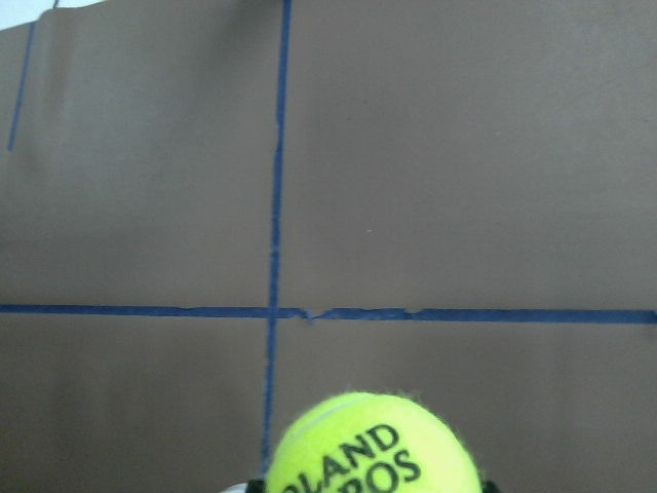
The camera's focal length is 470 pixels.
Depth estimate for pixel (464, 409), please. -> ~370 mm
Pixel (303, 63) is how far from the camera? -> ~489 mm
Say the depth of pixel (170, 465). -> ~450 mm
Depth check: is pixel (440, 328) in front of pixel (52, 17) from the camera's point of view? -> yes
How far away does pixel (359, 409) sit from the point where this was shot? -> ~142 mm
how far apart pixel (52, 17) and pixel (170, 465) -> ~606 mm
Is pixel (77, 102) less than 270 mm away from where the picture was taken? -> no
